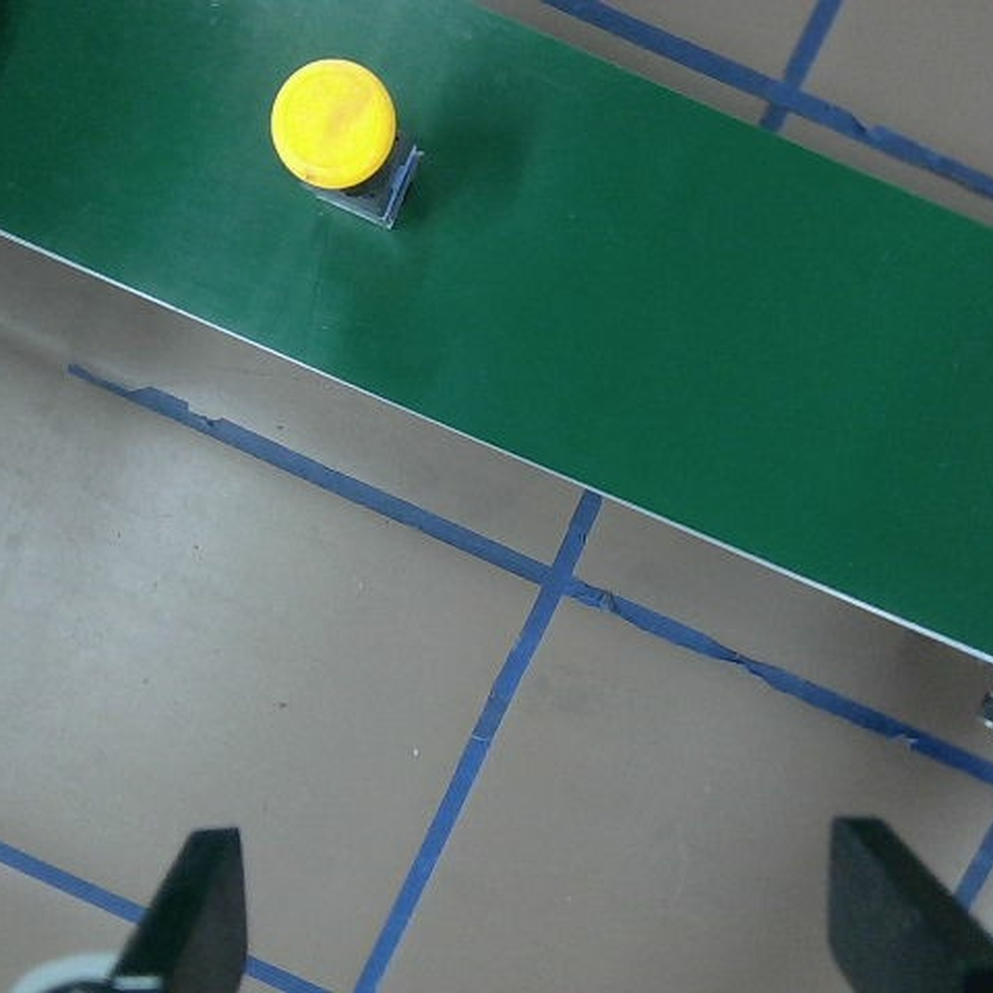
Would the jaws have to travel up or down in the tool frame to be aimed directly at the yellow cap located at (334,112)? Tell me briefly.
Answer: The gripper should go up.
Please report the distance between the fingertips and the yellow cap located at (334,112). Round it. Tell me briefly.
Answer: 10 inches away.
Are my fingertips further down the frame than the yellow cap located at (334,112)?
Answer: Yes.
